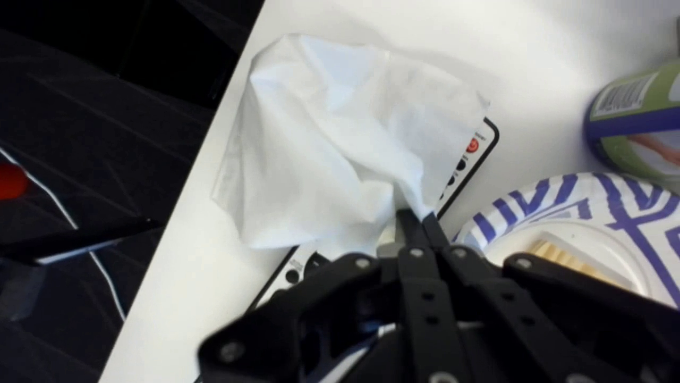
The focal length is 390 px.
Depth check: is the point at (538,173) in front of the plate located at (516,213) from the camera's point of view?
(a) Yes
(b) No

(b)

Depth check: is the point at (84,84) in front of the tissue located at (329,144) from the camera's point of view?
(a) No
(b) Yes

(a)

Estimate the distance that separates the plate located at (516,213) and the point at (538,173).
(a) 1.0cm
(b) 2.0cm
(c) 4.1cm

(c)

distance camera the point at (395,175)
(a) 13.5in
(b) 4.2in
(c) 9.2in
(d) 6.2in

(d)

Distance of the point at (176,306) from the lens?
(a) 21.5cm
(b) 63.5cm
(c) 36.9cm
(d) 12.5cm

(a)

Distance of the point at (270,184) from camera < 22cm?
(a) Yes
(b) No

(a)

